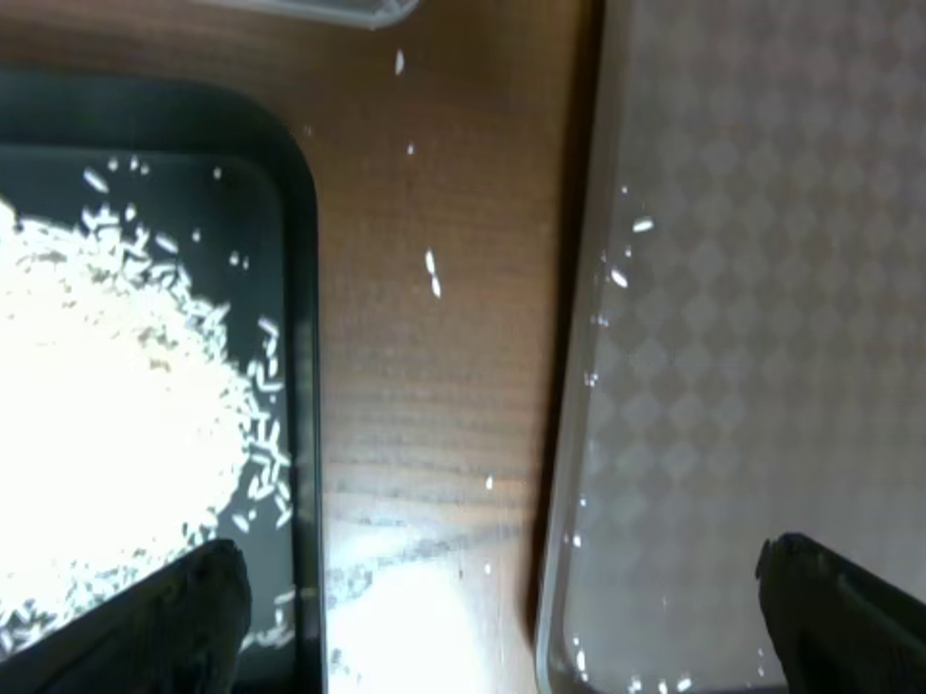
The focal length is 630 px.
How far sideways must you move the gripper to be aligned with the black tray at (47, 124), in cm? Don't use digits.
Left: twelve centimetres.
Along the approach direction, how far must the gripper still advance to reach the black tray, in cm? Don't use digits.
Ten centimetres.
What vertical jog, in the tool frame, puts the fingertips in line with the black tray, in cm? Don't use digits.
Up: five centimetres.
